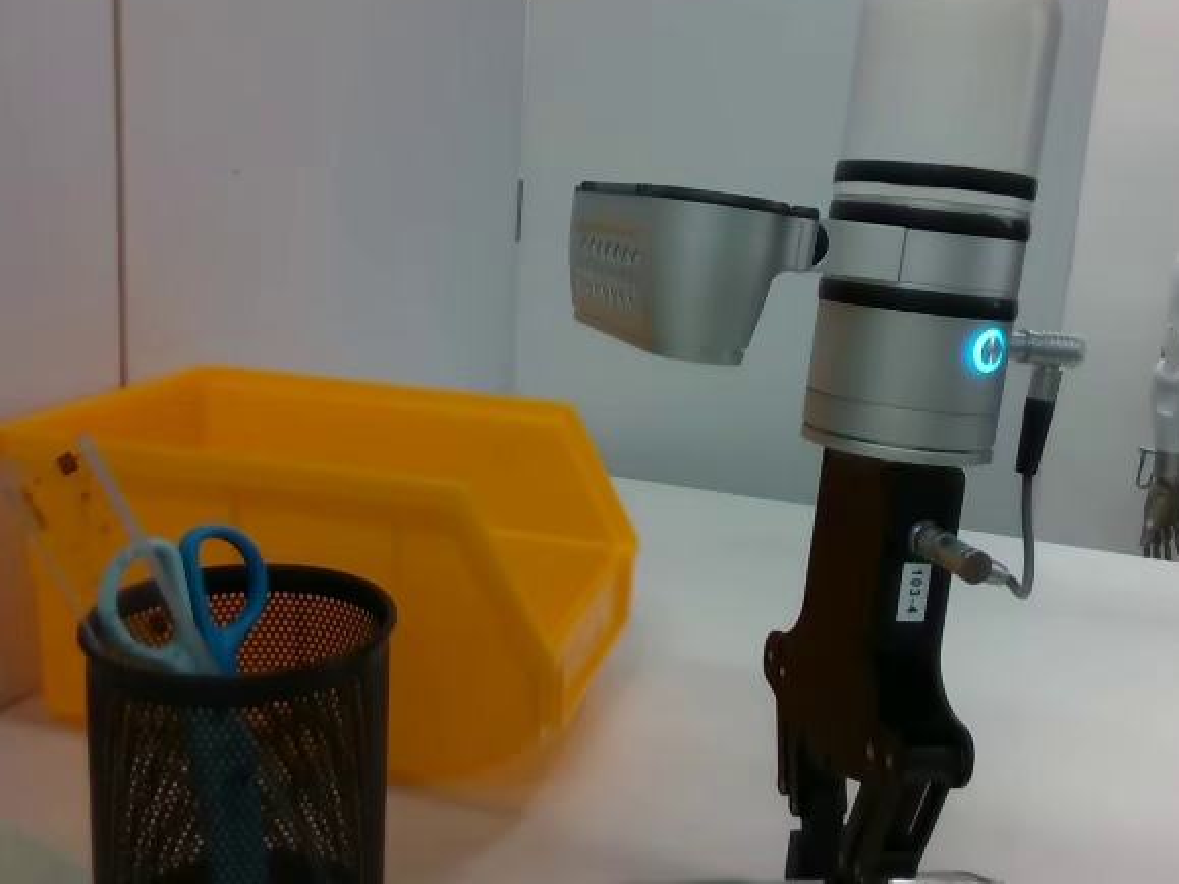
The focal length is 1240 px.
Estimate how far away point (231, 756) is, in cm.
31.0
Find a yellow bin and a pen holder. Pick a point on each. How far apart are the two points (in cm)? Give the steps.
Yellow bin: at (473, 506), depth ≈ 41.9 cm
Pen holder: at (229, 781), depth ≈ 31.2 cm
Difference across the image ≈ 7.5 cm
Depth difference = 41.9 − 31.2 = 10.7 cm
Total distance = √(difference across the image² + depth difference²) = √(7.5² + 10.7²) = 13.1 cm
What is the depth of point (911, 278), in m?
0.314
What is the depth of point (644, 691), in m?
0.543
